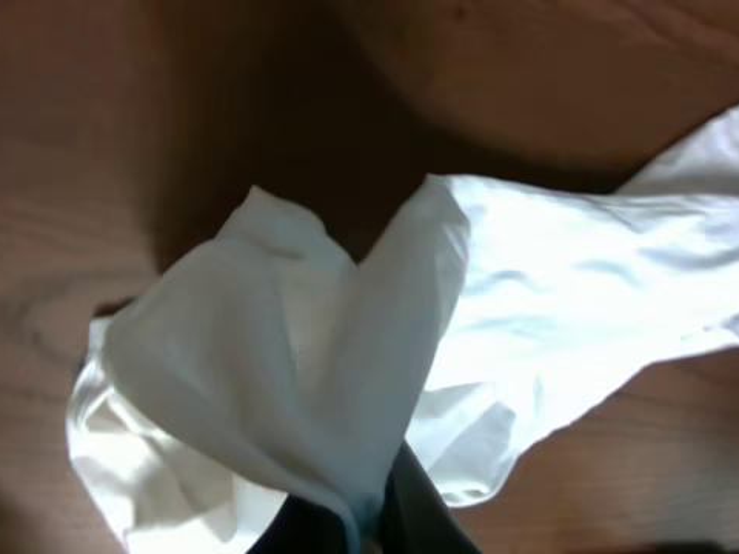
Operator: From the camera, how far is the spot at 525,350, in millimeters? Format: JSON
Robot: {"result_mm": 324}
Operator: What's the depth to the spot at 653,231, in millimeters? Format: JSON
Robot: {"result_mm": 320}
Operator: Which lies at a shorter distance from the camera: the spot at 456,125 or the spot at 638,342? Format: JSON
Robot: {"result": "spot at 456,125"}
Operator: Could you estimate how far the spot at 211,105 is from the camera, in millimeters? Format: JSON
Robot: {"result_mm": 256}
Operator: What's the depth of the spot at 548,390 in this frame, in millimeters? Format: JSON
Robot: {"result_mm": 342}
Operator: From the camera's point of view, is the spot at 422,447 more than 100mm away? Format: JSON
Robot: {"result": true}
Operator: how far away is the spot at 456,125 from the spot at 525,350
Measure in millimeters. Format: JSON
Robot: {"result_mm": 148}
